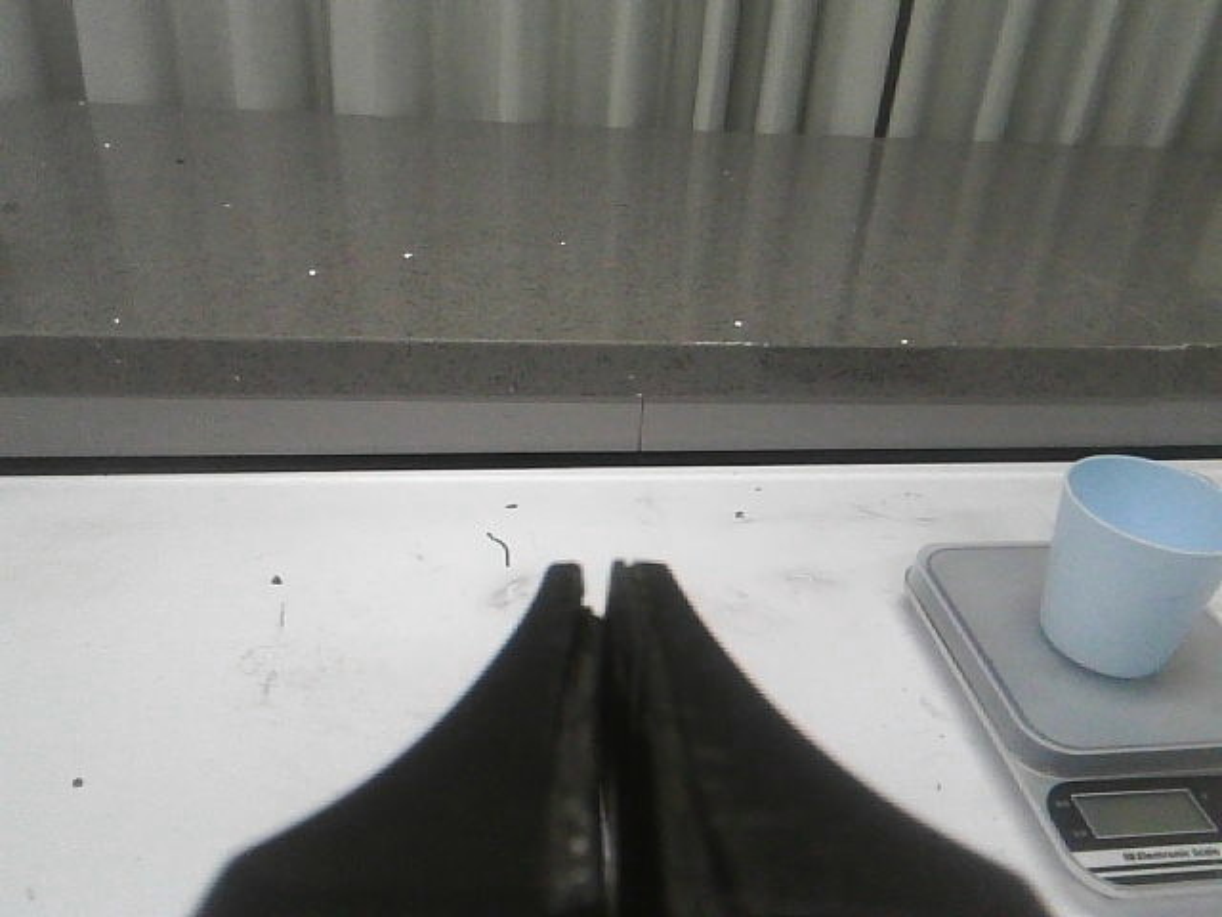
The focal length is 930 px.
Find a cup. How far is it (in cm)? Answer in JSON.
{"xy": [1135, 554], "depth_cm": 39.5}
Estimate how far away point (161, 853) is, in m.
0.372
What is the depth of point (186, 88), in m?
1.033
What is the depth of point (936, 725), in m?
0.455
